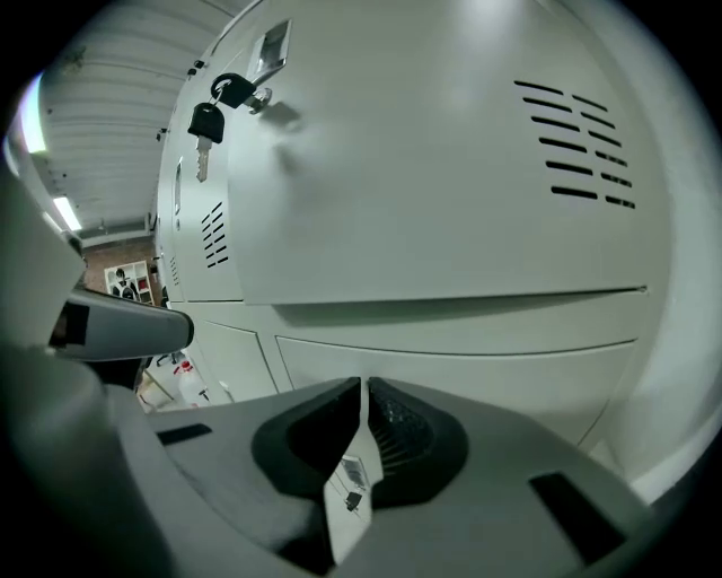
Estimate how far from the lens the spot at pixel [222, 281] is. Roughly is fine. ~6 inches
What's the camera's distance to the spot at pixel [345, 303]? Roughly is fine. ~4 inches
Which one is closer up, the spot at pixel [237, 277] or the spot at pixel [430, 374]? the spot at pixel [430, 374]
